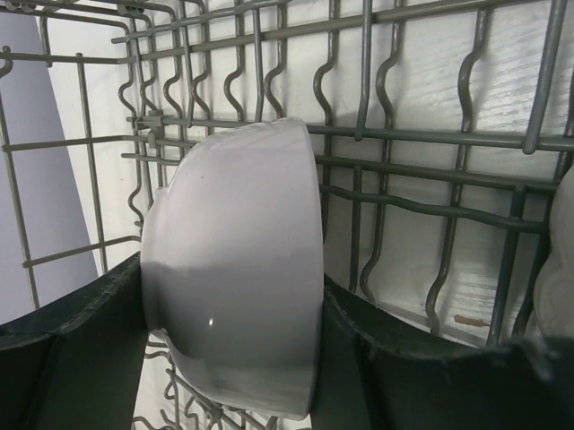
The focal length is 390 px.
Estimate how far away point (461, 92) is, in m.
0.133
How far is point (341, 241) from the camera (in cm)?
18.5
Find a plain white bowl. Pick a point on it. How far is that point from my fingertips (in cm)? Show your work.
Where the fingertips would meet: at (224, 264), depth: about 14.9 cm
Plain white bowl: at (232, 254), depth: about 10.2 cm
Ahead = object depth - fingertip depth = 10.2 - 14.9 = -4.7 cm
Right of the fingertips: about 0.4 cm
Down from the fingertips: about -0.8 cm
Distance = sqrt(ahead^2 + right^2 + down^2) = sqrt((-4.7)^2 + 0.4^2 + (-0.8)^2) = 4.8 cm
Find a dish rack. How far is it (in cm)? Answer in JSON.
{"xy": [182, 67], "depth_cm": 24.1}
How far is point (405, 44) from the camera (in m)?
0.143
